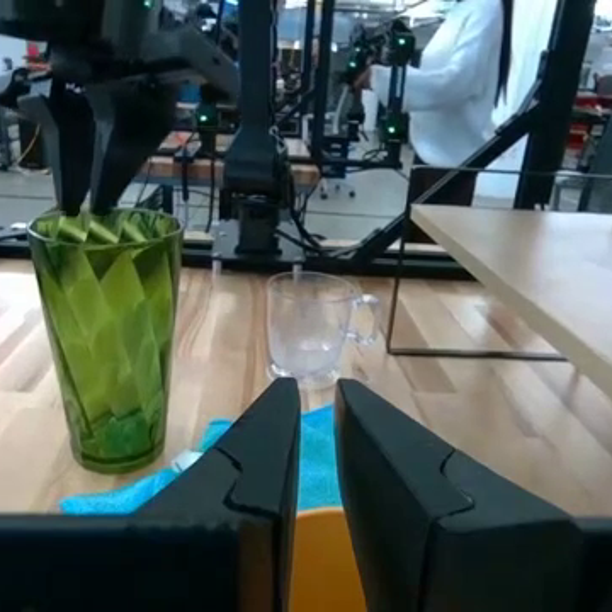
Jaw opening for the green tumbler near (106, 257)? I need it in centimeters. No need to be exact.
about 7 centimeters
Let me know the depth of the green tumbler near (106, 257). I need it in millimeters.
about 304 millimeters
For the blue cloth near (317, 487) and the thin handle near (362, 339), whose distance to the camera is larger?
the thin handle
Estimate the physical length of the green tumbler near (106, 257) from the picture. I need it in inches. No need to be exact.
about 7 inches
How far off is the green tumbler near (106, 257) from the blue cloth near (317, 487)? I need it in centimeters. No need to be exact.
about 19 centimeters
